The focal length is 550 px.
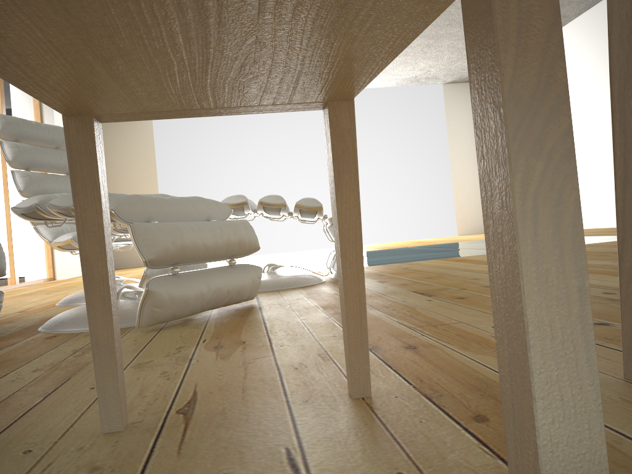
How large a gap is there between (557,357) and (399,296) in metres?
1.48

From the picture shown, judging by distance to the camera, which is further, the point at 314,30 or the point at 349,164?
the point at 349,164

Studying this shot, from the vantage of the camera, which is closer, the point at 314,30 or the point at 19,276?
the point at 314,30

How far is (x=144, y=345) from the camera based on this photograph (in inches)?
50.9

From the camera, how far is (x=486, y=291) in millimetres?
1695

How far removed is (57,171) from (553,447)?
309 cm

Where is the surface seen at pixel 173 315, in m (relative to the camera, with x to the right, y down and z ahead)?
(-0.40, 0.27, 1.54)

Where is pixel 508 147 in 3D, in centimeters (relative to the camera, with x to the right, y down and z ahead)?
(10, -4, 30)

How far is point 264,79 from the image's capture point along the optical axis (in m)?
0.57

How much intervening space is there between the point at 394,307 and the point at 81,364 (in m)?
0.81

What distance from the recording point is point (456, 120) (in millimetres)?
8784

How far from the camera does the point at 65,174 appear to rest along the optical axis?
303cm

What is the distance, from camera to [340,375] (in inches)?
33.5

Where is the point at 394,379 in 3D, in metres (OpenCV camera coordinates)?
(0.11, 0.23, 0.80)

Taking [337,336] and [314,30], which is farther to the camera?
[337,336]

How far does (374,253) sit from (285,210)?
107 inches

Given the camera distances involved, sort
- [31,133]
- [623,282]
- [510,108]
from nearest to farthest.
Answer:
[510,108] < [623,282] < [31,133]

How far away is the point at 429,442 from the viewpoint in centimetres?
56

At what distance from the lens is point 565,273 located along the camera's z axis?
297 mm

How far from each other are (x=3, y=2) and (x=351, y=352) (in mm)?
544

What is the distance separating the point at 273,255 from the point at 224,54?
691cm

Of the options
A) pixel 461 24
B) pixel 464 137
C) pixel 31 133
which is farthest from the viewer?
pixel 464 137

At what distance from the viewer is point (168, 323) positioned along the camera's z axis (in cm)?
164
